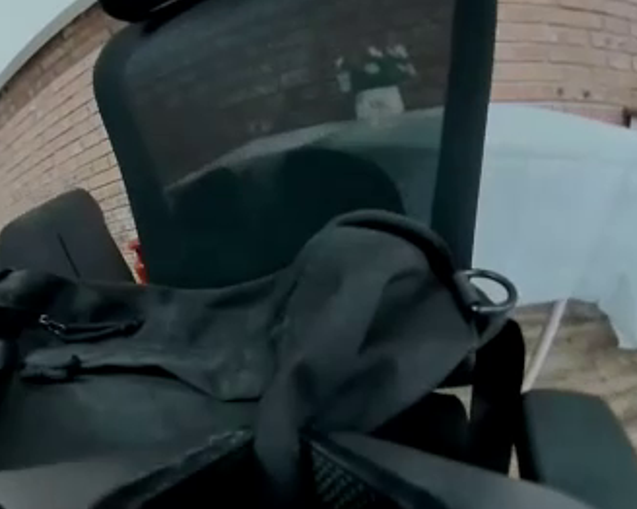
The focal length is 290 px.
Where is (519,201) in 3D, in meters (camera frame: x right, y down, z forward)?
(0.673, -0.188, 0.903)

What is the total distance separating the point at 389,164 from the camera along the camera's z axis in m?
0.28

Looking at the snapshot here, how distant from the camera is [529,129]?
79.9 cm

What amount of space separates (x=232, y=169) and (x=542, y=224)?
107.0 cm

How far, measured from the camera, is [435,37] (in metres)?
0.23

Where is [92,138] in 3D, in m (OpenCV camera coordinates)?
(-0.910, -0.505, 0.967)

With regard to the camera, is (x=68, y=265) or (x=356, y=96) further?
(x=68, y=265)

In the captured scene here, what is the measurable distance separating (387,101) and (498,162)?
2.599 ft

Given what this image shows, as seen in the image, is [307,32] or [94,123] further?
[94,123]

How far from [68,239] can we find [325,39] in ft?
2.44

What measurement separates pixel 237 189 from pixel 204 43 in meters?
0.18

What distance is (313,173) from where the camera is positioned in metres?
0.30

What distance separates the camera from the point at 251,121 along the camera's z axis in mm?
305

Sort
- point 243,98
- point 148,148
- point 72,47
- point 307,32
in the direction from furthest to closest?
1. point 72,47
2. point 148,148
3. point 243,98
4. point 307,32

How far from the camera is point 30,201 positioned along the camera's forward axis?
1132 millimetres

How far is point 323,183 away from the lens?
0.988 ft

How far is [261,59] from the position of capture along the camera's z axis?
0.923ft
